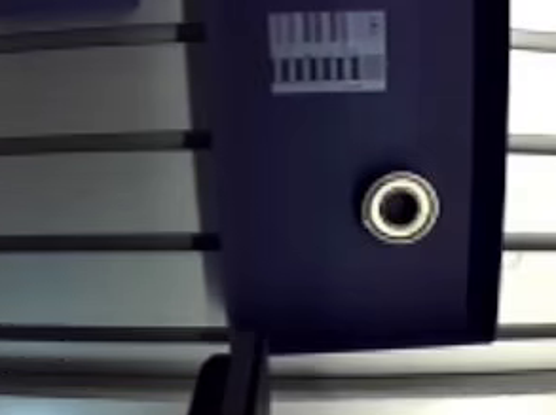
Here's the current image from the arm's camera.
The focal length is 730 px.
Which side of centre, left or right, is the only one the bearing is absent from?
Left.
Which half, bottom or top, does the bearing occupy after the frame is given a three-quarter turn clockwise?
Top.
